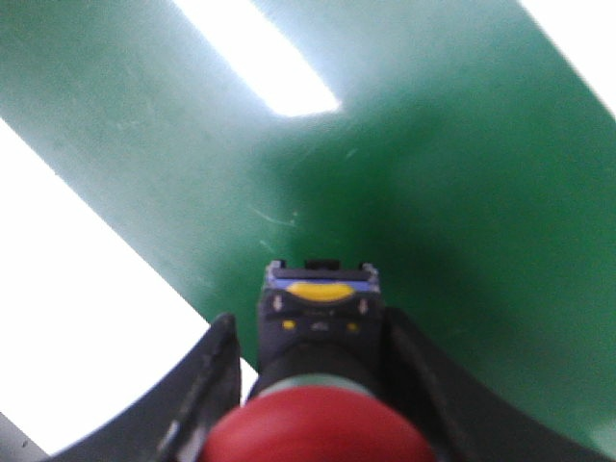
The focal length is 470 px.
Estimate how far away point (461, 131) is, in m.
0.161
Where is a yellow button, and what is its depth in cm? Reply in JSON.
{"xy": [337, 291], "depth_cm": 10.8}
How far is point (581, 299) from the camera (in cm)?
16.8
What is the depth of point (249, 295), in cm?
17.6
